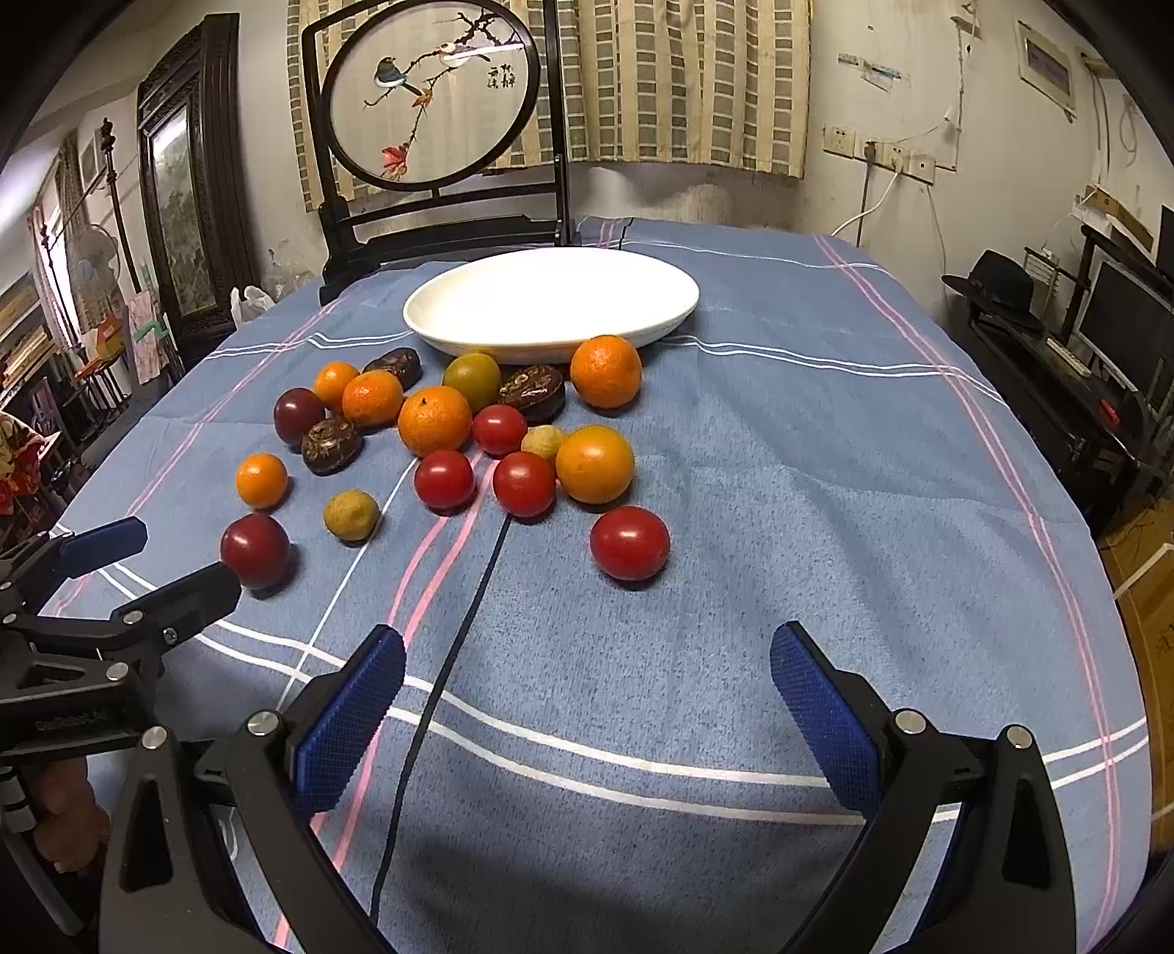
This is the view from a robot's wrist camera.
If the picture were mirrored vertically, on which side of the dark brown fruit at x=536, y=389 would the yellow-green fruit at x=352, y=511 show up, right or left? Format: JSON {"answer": "left"}
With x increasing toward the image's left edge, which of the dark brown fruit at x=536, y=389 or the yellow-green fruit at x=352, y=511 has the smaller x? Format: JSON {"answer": "the dark brown fruit"}
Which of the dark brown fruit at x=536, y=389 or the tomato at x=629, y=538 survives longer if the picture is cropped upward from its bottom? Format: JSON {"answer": "the dark brown fruit"}
